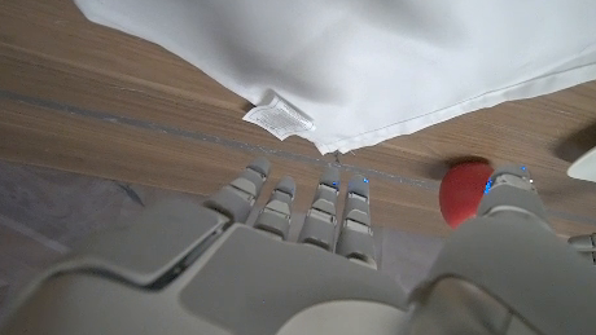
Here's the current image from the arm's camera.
Depth of the point at (458,110) from the viewer? Round it. Answer in a sentence. -> The point at (458,110) sits about 23 cm away.
From this vantage point, how far off is the point at (375,1)? Round it. Answer in a sentence. -> The point at (375,1) sits about 16 cm away.
Depth to the point at (468,64), please. Round it. Answer in a sentence. -> That's 18 cm.
